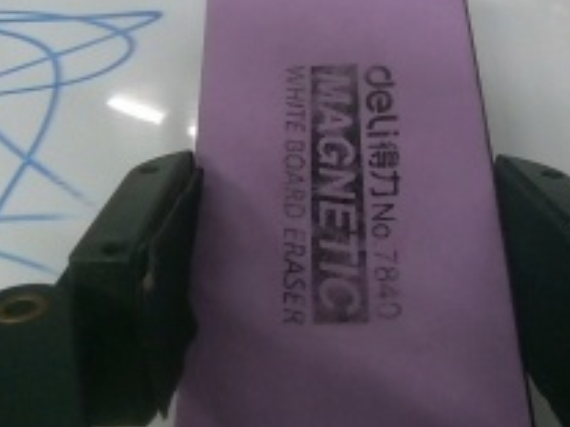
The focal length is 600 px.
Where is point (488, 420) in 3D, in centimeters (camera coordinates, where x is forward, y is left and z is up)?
(7.6, -2.5, -2.5)

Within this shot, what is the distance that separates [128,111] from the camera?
0.14 m

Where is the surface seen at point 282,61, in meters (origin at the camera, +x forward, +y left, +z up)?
(0.095, 0.000, 0.024)

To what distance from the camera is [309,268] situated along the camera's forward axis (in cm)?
8.4

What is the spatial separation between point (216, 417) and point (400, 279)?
30mm

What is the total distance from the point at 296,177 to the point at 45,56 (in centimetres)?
9.8

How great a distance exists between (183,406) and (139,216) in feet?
0.09

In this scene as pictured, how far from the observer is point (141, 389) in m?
0.07

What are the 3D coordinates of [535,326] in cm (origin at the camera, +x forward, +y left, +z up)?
(7.9, -3.3, -1.5)

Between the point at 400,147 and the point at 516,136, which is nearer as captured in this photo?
the point at 400,147

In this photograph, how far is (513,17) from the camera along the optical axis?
140mm

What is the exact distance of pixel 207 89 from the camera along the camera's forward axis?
9.5 centimetres

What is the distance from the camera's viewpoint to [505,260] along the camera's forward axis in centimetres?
8.1

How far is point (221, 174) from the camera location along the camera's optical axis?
0.295 ft

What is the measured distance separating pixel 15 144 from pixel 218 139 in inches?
3.02

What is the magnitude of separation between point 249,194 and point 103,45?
0.282ft

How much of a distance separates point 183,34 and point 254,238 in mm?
83

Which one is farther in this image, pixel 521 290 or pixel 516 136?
pixel 516 136

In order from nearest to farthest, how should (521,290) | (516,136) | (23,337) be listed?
(23,337) < (521,290) < (516,136)

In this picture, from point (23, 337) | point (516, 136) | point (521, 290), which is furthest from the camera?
point (516, 136)

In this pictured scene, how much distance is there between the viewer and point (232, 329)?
0.273 feet

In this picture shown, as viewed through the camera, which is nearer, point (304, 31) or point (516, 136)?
point (304, 31)

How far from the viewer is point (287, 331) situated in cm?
8.2
